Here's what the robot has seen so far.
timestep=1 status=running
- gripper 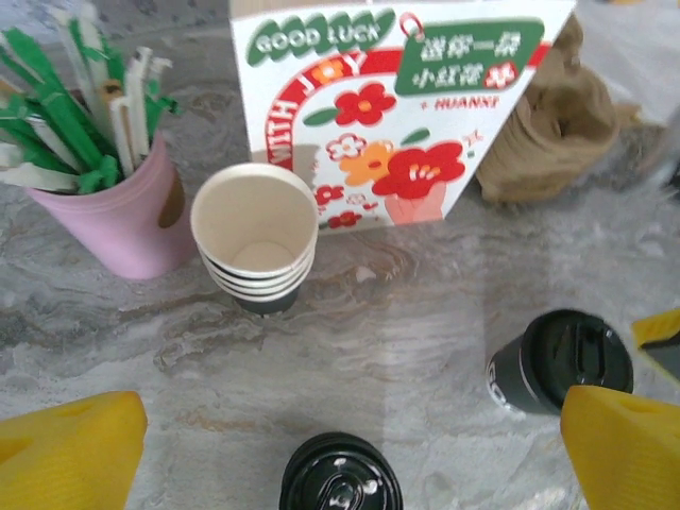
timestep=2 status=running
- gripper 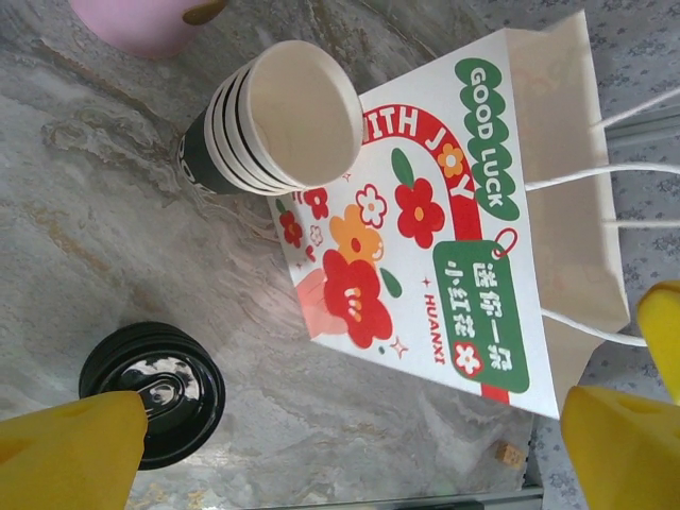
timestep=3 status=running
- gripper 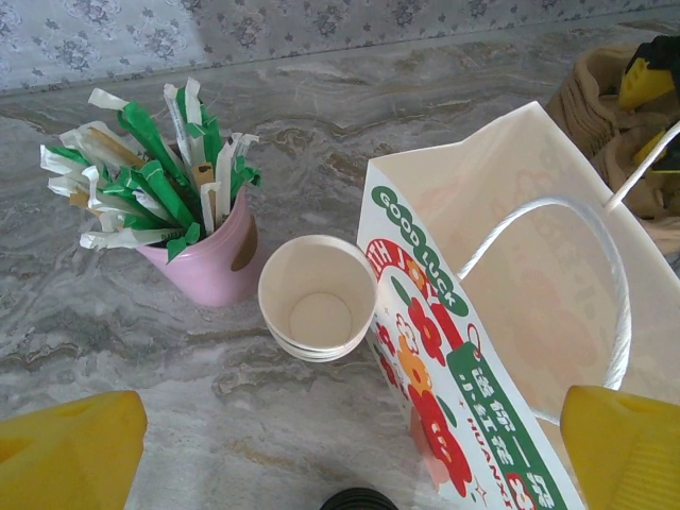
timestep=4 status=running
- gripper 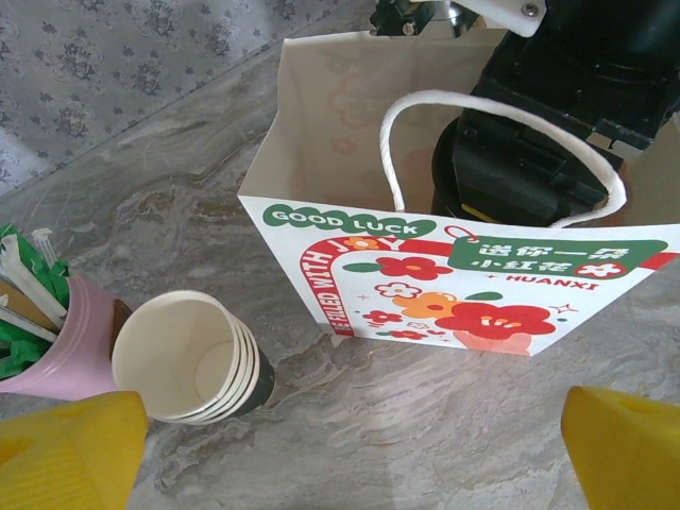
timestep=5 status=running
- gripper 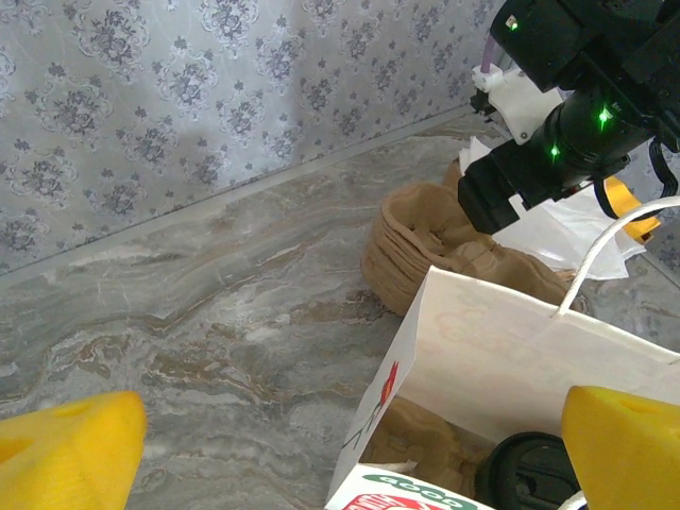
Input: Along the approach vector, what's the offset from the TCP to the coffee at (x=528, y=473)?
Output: 12.8 cm
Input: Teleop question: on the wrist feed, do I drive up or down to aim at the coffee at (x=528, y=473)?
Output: down
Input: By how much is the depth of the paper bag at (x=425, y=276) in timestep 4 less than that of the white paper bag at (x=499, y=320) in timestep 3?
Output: 12.3 cm
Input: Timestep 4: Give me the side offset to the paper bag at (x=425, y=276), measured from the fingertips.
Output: 4.8 cm to the right
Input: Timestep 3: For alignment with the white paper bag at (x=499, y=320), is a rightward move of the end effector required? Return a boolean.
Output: true
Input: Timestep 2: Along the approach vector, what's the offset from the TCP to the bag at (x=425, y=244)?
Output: 18.9 cm
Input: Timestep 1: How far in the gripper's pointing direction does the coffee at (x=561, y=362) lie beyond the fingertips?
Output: 17.9 cm
